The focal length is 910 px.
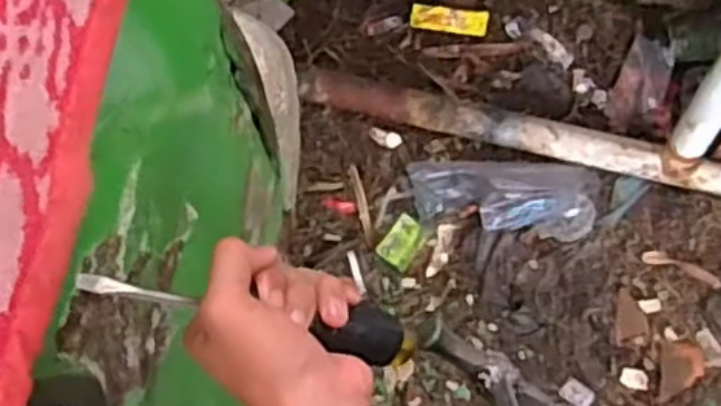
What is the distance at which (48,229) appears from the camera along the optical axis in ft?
1.20

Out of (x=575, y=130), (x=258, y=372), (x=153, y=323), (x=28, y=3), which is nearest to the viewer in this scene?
(x=28, y=3)

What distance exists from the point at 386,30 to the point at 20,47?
1165 millimetres

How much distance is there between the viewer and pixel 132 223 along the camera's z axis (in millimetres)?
455

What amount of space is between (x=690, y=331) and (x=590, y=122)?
0.36m

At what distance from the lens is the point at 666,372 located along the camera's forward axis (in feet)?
4.46

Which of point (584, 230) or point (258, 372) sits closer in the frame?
point (258, 372)

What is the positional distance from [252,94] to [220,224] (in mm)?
95

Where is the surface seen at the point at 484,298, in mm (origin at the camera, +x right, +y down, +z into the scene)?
(194, 150, 1414)

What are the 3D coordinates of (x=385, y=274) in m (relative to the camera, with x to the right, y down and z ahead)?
(0.039, 0.112, 1.427)

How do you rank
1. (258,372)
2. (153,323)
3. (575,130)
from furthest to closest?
(575,130), (153,323), (258,372)

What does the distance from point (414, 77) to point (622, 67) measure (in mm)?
329

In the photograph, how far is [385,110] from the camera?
1404mm

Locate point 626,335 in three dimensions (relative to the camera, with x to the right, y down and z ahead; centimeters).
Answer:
(40.9, 20.5, 138.1)

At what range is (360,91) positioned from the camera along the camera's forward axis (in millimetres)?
1399

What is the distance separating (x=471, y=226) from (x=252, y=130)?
82.5 cm

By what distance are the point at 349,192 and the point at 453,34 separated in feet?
0.99

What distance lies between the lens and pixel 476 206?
1.43 meters

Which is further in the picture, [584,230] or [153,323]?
[584,230]

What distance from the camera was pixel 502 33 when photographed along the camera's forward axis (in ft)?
4.74

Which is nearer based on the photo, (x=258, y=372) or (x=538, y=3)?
(x=258, y=372)

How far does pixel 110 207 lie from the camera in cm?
43.2

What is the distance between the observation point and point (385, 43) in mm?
1469
